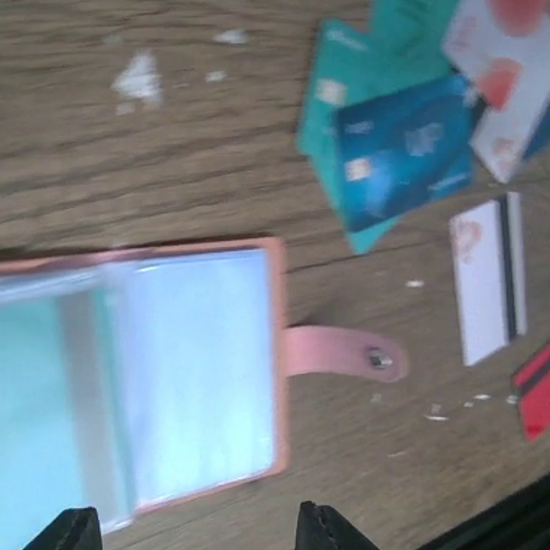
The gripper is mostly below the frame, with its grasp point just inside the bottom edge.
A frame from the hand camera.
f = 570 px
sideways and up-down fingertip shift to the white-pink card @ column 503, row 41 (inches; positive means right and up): (6.0, 3.4)
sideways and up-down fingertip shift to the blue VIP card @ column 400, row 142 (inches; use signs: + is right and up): (3.7, 1.7)
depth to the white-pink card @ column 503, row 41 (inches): 11.0
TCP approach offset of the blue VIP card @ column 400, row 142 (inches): 7.9
